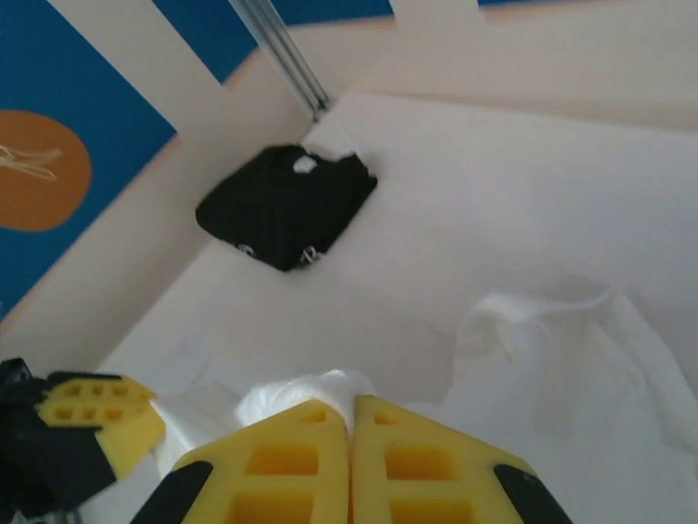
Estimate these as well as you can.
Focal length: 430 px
The range from the camera to pixel 281,198 is 22.4 in.
The distance of pixel 366,461 from pixel 121,307 is about 29.6 in.
The estimated depth of pixel 238,472 from the camera is 2.4 in.
Pixel 89,144 appears at a camera distance of 24.1 in.
Taking depth into account, pixel 281,198 and pixel 89,144 are 11.8 in apart.
Pixel 590,429 appears at a camera distance of 11.9 in.
The Euclidean distance from pixel 238,472 to pixel 590,429 measures 12.6 in.
From the look of it, pixel 366,461 is 2.5 in from the camera.
